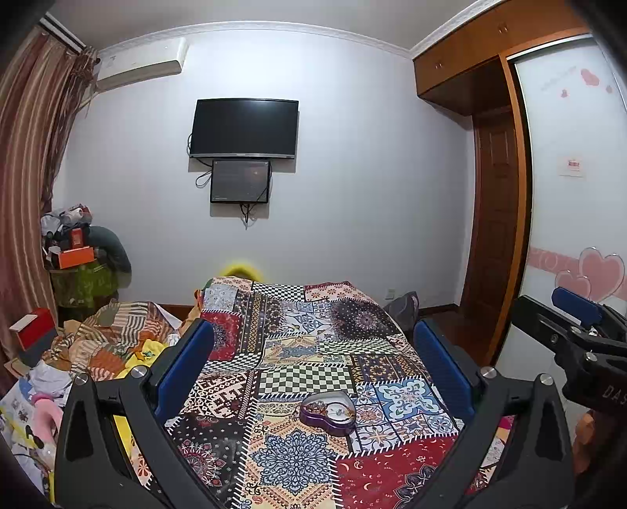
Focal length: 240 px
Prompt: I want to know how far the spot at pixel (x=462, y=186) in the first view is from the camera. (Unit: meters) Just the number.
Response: 1.98

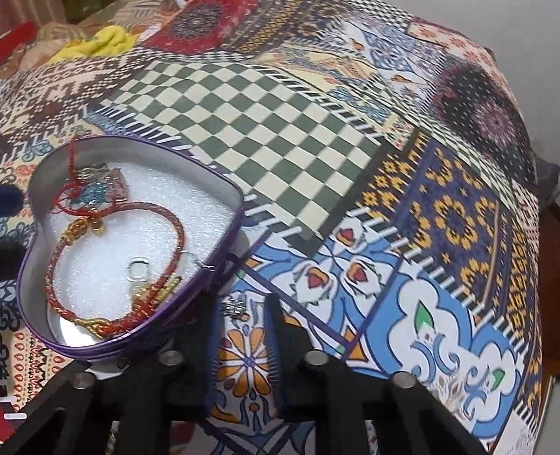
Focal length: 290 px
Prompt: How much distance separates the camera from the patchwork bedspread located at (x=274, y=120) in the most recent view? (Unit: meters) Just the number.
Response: 0.19

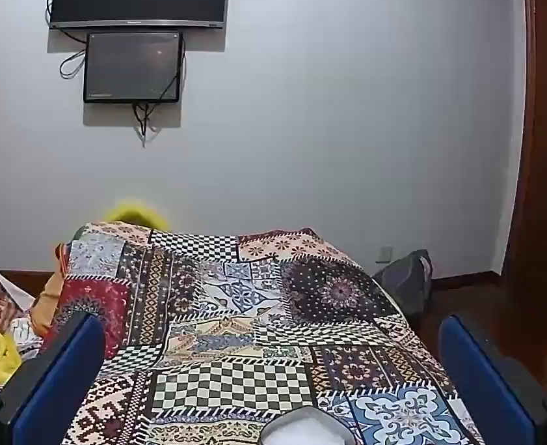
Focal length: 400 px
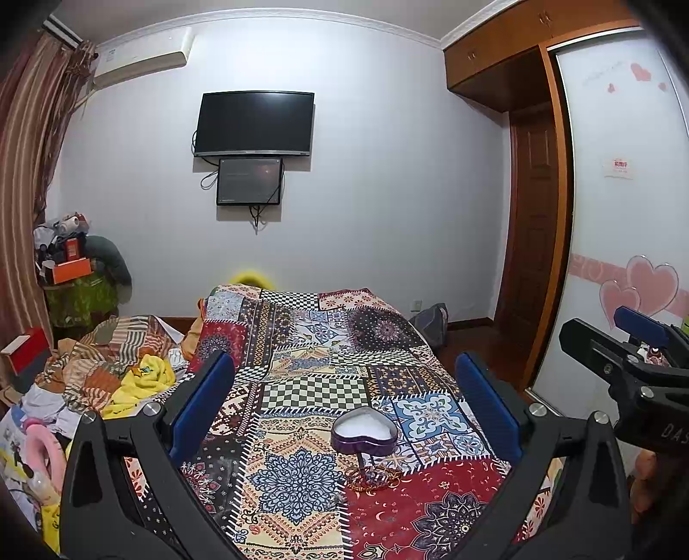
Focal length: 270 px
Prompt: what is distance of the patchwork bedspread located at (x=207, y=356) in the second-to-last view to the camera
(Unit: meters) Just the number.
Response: 0.58

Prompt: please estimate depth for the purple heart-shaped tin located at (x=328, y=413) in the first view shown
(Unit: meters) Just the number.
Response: 0.35

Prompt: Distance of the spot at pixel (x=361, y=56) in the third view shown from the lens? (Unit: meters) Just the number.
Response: 1.73

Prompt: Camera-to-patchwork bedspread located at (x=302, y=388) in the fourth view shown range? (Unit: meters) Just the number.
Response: 0.49

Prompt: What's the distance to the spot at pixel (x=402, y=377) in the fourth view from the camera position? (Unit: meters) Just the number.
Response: 0.57

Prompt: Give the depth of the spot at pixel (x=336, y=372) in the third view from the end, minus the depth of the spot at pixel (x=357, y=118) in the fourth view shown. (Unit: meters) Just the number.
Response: -1.50

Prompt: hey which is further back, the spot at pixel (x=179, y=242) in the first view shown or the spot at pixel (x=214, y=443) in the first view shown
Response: spot at pixel (x=179, y=242) in the first view shown

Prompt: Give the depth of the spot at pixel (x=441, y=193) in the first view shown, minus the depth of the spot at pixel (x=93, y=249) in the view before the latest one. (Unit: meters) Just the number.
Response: 1.07

